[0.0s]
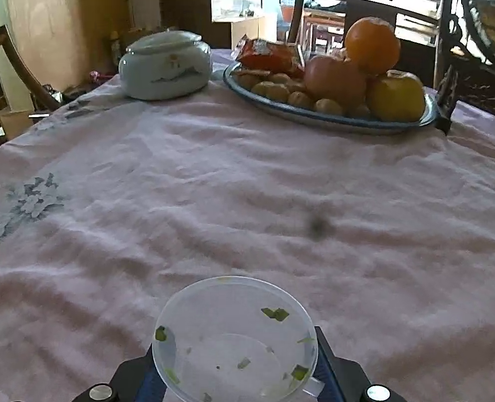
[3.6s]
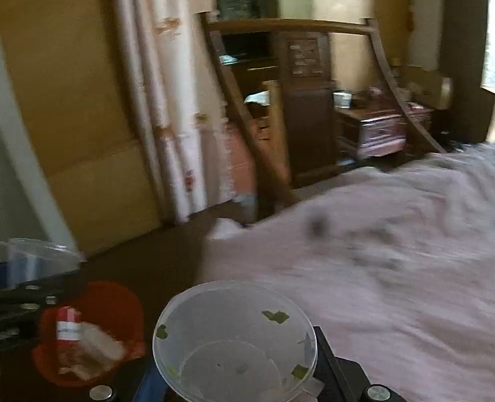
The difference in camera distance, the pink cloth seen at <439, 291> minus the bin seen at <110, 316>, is -11.2 inches.
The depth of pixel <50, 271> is 6.1 inches.
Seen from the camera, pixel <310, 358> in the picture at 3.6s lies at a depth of 3.4 inches.
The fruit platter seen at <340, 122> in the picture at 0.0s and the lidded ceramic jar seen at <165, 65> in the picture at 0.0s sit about 9.0 inches from each other.
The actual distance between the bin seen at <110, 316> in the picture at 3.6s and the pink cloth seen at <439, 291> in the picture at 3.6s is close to 20.4 inches.
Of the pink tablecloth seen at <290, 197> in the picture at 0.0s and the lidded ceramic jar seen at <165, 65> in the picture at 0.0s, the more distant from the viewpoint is the lidded ceramic jar.
